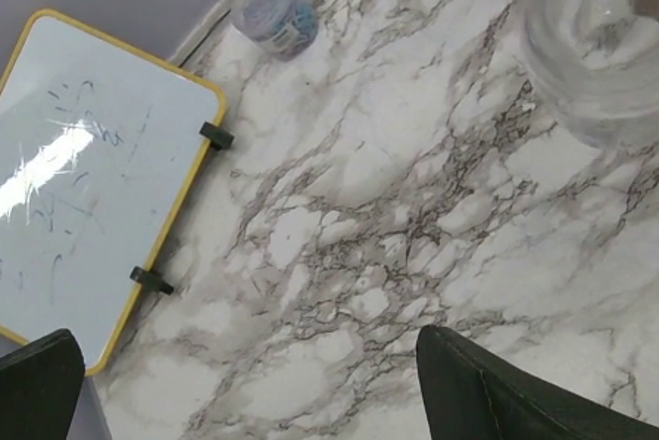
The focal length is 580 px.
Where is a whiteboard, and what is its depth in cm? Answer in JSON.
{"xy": [86, 155], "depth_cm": 54.3}
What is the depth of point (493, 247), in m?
0.384
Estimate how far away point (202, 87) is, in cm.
53.1
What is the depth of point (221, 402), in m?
0.486
